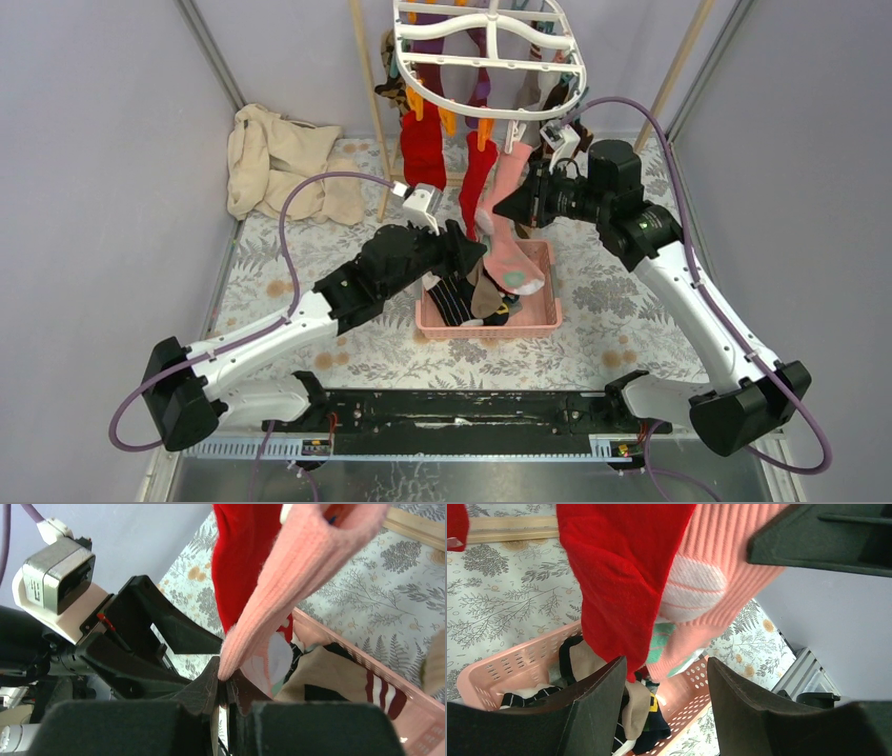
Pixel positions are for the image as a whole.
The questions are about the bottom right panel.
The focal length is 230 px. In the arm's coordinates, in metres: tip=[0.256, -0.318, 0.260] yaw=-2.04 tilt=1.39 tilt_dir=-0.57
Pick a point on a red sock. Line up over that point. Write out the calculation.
Red sock: at (615, 582)
Where the gripper would land: (594, 713)
Gap right in the picture ≈ -0.045 m, ignoring height (the point only appears right of the landing spot because of the viewpoint)
Gap up in the picture ≈ 0.030 m
Picture right, in the arm's axes = (cos(yaw), sin(yaw)) = (cos(-2.04), sin(-2.04)) = (-0.452, -0.892)
Picture up, in the arm's axes = (-sin(yaw), cos(yaw)) = (0.892, -0.452)
Move = gap right × picture right + gap up × picture up = -0.045 × (-0.452, -0.892) + 0.030 × (0.892, -0.452) = (0.047, 0.027) m
New position = tip + move = (0.256, -0.318) + (0.047, 0.027) = (0.303, -0.291) m
Distance to move = √(0.047² + 0.027²) = 0.054 m
Lined up before moving (within 0.02 m)? 0.054 ≥ 0.02, so no
